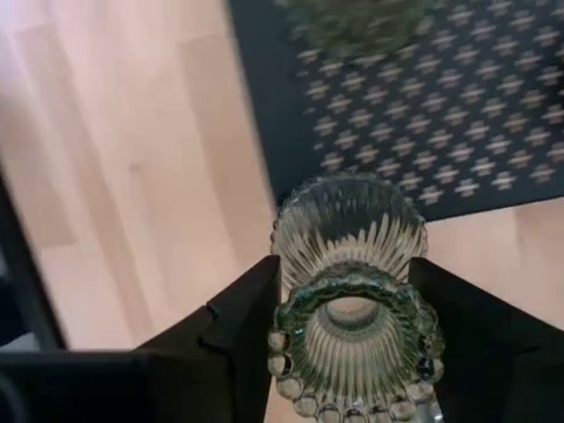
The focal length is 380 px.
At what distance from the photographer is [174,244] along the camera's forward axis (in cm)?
34.4

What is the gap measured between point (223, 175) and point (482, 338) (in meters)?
0.276

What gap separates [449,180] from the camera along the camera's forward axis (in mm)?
162

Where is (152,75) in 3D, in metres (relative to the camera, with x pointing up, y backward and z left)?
(0.110, -0.317, 0.104)

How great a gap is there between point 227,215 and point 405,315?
0.258 metres

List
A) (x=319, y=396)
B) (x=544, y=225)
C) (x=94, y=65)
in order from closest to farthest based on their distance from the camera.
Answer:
(x=319, y=396)
(x=544, y=225)
(x=94, y=65)

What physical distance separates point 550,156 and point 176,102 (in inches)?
10.53

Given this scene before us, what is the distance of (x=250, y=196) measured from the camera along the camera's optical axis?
32.2 centimetres

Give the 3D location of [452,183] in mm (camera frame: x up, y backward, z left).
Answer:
(12, -162, -76)

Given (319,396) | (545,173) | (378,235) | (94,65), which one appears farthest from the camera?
(94,65)

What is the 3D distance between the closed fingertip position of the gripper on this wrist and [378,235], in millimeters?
15

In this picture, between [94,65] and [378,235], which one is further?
[94,65]

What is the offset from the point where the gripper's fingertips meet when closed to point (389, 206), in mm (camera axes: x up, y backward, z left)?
(20, -9, -14)

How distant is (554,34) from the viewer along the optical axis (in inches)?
5.68

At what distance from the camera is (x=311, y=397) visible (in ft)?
0.280

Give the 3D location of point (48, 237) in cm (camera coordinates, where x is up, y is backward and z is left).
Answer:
(-2.4, -36.2, 21.1)

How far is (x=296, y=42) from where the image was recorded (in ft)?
0.531

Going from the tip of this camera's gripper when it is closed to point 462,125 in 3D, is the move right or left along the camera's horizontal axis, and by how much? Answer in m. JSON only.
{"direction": "right", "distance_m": 0.058}

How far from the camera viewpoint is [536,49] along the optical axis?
14.6 centimetres

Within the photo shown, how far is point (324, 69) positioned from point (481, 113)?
6.9cm

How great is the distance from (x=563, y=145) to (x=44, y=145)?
0.379 metres

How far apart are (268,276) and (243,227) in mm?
241

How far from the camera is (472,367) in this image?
0.227ft

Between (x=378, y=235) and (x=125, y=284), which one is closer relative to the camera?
(x=378, y=235)

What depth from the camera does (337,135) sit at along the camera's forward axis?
16.7 centimetres

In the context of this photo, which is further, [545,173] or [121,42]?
[121,42]

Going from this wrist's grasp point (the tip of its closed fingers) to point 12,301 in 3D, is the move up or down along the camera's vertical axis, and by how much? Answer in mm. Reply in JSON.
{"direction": "down", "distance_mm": 66}
